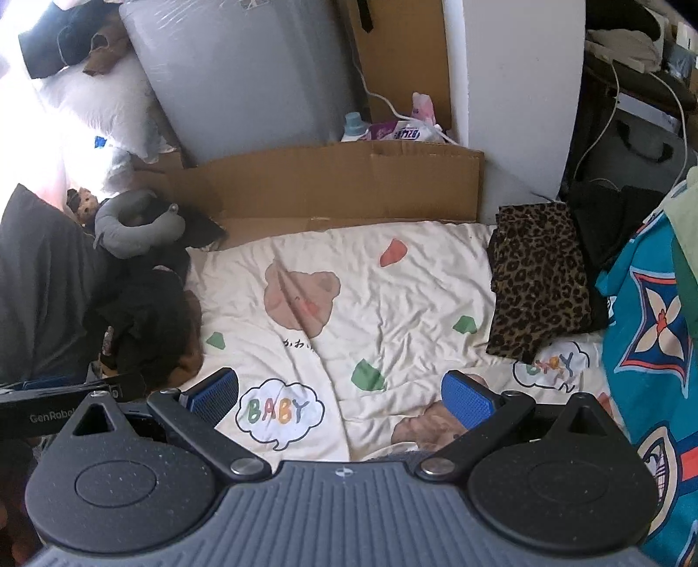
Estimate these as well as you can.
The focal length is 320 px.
Between the point at column 160, row 277 and the point at column 240, row 208, the greater distance from the camera belongs to the point at column 240, row 208.
The point at column 188, row 172 appears at a camera distance of 31.0 inches.
A straight line from the point at column 436, row 246 to the point at column 188, row 172 would be 26.8 inches long.
Seen from the camera, of the point at column 172, row 418 and the point at column 394, row 285 the further one is the point at column 394, row 285.
